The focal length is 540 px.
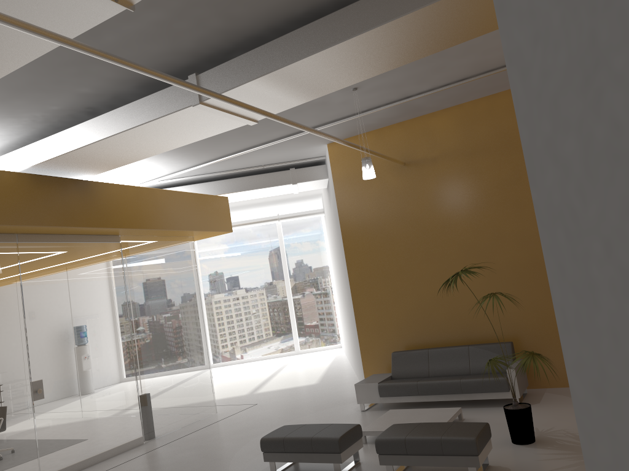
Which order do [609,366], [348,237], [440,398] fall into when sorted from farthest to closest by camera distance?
[348,237], [440,398], [609,366]

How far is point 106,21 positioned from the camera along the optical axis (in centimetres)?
472

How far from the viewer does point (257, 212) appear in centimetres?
1633

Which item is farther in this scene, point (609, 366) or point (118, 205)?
point (118, 205)

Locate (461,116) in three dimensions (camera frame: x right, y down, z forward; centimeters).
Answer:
(234, -190, 865)

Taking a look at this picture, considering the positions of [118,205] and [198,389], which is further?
[198,389]

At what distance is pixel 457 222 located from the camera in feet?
28.4

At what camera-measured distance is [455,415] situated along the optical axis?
22.3ft

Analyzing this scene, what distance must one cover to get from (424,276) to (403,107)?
2737 mm

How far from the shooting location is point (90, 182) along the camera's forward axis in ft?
25.8

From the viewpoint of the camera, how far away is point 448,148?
28.7 feet

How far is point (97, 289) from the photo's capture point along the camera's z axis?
823cm

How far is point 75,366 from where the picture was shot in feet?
25.1

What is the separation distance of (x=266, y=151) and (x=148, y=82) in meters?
3.73

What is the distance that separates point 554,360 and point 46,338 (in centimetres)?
717

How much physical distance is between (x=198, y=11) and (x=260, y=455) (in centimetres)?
515

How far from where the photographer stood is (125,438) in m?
8.16

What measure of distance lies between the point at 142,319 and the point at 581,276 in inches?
329

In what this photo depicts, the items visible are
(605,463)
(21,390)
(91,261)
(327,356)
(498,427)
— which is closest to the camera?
(605,463)

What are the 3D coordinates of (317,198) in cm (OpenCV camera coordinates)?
(8, -105, 1546)

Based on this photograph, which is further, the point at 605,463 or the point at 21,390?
the point at 21,390

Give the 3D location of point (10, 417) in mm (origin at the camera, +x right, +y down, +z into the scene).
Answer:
(-3781, 2270, 6768)

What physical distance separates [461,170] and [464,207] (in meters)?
0.60
